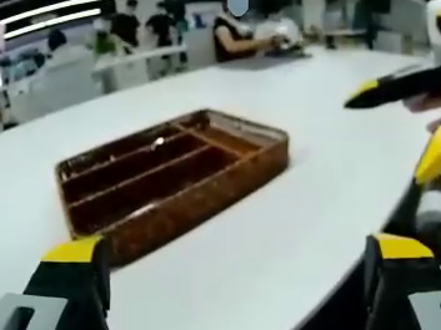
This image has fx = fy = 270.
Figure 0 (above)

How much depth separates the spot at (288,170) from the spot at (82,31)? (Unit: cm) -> Just about 300.7 centimeters.
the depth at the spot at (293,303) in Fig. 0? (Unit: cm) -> Estimated at 22.1 centimeters.
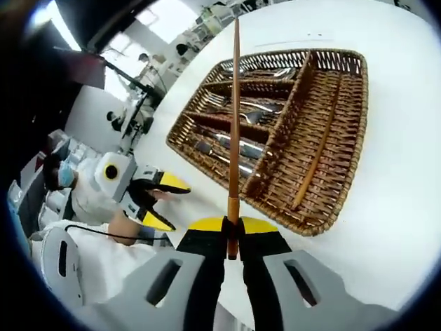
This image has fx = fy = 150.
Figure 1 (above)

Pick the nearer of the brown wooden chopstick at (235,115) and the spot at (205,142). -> It's the brown wooden chopstick at (235,115).
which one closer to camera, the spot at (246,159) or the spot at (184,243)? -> Should be the spot at (184,243).
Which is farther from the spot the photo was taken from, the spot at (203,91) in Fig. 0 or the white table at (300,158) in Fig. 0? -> The spot at (203,91) in Fig. 0 lies farther out.
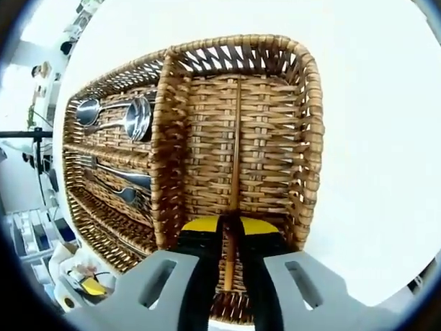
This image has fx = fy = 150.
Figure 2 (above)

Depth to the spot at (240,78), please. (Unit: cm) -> Looks like 10.5 centimeters.
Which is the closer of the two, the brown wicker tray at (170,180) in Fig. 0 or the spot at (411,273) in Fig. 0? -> Looks like the spot at (411,273) in Fig. 0.
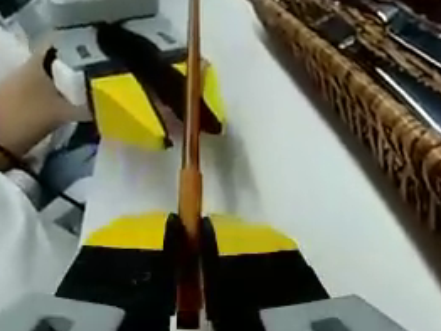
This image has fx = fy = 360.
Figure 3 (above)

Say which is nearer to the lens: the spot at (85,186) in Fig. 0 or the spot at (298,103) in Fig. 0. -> The spot at (85,186) in Fig. 0 is in front.
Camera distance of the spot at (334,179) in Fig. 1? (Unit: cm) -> Its depth is about 13.1 centimeters.
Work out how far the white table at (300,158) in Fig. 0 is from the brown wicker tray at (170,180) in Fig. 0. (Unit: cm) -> About 22.6 centimeters apart.
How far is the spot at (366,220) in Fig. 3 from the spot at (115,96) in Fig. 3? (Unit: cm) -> Around 12.0 centimeters.
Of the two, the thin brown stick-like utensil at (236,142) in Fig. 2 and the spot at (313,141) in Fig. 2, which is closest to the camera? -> It's the spot at (313,141) in Fig. 2.
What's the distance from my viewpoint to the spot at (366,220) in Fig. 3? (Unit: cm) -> 13.6 centimeters, roughly.
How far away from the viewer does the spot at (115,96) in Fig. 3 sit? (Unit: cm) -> About 15.3 centimeters from the camera.
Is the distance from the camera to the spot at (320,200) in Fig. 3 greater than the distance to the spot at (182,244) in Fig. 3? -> yes
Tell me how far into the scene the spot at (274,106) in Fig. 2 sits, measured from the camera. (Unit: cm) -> The depth is 10.2 centimeters.
